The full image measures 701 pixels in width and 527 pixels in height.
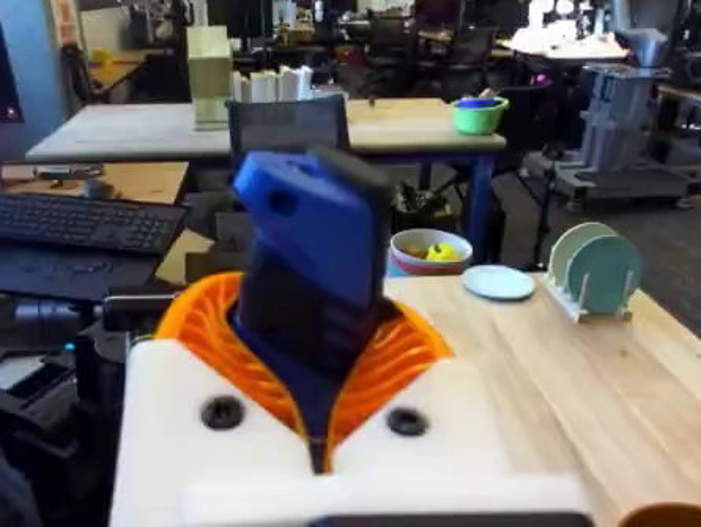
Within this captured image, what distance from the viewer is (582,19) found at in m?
4.666

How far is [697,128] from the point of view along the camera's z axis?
4.175 m

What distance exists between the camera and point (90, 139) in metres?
2.252

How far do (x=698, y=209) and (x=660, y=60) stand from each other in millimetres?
1094

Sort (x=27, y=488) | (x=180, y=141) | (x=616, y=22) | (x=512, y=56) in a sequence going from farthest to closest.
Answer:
(x=512, y=56), (x=616, y=22), (x=180, y=141), (x=27, y=488)

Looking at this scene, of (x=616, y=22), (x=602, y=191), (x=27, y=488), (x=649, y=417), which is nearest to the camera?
(x=27, y=488)

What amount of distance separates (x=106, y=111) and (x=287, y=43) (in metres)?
2.398

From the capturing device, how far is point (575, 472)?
607mm

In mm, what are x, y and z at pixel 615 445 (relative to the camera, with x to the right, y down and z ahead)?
(284, 197, 645)

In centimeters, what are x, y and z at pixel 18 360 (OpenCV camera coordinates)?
(-24.9, 7.3, 41.5)

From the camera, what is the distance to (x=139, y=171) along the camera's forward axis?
77.48 inches

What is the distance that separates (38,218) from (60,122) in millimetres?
2176

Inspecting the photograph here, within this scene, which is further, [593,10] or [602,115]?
[593,10]

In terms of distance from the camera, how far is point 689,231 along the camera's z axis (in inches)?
134.00

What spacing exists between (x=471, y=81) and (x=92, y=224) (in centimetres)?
411.6

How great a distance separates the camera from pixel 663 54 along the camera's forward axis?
4.053 metres

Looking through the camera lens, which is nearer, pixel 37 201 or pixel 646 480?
pixel 646 480

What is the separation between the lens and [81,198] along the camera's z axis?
1.124 metres

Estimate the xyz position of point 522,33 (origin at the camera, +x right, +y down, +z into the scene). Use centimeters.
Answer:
(137.5, -185.3, 474.8)

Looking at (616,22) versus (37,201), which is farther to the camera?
(616,22)

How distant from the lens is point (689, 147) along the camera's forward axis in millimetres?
4154

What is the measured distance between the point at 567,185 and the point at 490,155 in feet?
5.233

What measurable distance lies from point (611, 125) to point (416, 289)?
3400 mm
